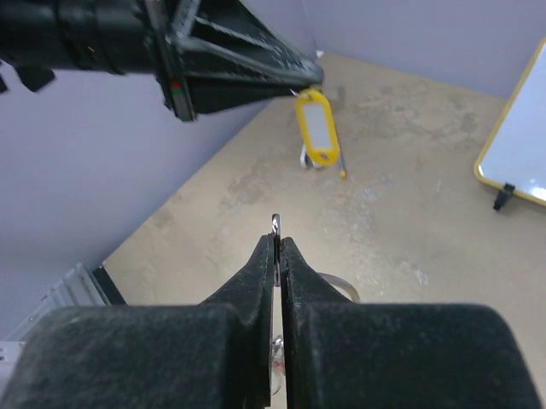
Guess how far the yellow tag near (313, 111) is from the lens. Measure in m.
I'd say 0.195 m.
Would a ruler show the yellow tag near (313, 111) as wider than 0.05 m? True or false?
false
